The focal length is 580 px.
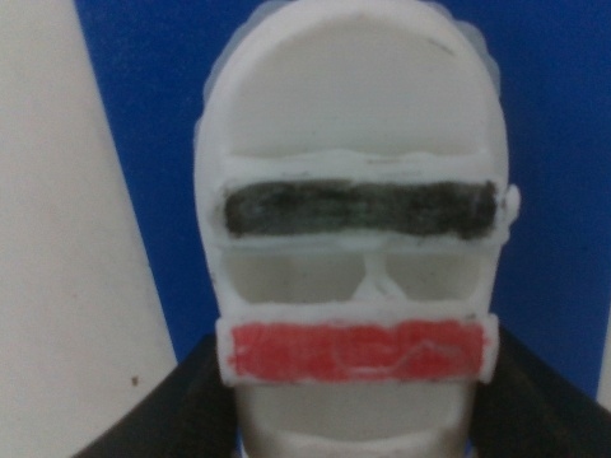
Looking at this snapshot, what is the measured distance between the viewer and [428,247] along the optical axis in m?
0.09

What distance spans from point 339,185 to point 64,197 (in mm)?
67

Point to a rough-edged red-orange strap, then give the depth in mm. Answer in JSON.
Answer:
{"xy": [355, 350], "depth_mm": 87}

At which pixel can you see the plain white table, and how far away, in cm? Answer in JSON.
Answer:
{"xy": [17, 229], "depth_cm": 12.8}

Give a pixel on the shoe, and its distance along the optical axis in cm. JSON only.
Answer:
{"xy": [355, 191], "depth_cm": 8.7}

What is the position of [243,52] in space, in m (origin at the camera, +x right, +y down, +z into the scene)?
(-0.010, -0.028, 0.091)

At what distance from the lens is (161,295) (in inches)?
5.43

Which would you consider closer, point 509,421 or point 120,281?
point 509,421

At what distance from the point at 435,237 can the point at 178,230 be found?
6.4 cm

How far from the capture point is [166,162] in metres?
0.12

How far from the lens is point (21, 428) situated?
0.525 ft

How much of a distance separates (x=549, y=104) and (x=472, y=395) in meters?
0.06

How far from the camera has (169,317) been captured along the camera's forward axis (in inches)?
5.54

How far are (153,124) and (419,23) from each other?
0.191 ft

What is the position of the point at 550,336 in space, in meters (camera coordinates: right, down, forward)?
(0.061, 0.027, 0.142)

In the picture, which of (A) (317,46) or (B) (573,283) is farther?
(B) (573,283)

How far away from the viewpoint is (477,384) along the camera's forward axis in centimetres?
11.0

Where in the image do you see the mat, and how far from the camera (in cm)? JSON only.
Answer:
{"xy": [158, 140], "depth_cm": 12.0}

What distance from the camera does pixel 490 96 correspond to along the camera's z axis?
0.09m

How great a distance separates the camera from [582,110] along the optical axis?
115 mm
